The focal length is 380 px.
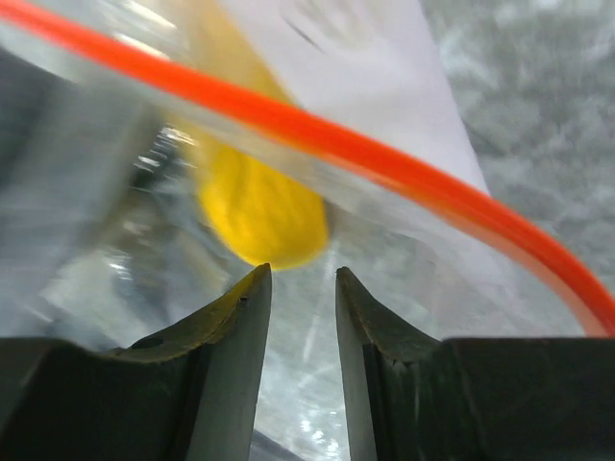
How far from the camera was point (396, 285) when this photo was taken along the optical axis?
17.8 centimetres

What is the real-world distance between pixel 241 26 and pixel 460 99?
3.52 inches

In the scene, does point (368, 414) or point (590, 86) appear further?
point (590, 86)

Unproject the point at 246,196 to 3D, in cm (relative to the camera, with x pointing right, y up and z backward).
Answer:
(-2.9, 1.3, -15.9)

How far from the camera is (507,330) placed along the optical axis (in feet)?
0.535

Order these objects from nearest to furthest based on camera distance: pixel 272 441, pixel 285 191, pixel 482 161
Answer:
pixel 482 161
pixel 285 191
pixel 272 441

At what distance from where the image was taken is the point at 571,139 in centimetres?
12.2

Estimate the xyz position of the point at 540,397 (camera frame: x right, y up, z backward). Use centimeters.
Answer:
(1.8, -1.4, -3.1)

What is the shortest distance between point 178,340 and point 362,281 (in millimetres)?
119

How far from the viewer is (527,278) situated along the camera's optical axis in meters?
0.149

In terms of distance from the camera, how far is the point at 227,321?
0.091 meters

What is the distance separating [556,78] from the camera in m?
0.117

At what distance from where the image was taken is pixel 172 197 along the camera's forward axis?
0.207 meters

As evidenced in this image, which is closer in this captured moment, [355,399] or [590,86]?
[355,399]

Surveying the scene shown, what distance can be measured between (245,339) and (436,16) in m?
0.118

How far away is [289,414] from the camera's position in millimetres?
268

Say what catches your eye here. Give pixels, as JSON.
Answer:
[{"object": "orange zip strip", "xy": [384, 158]}]

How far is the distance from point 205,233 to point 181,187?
0.030m
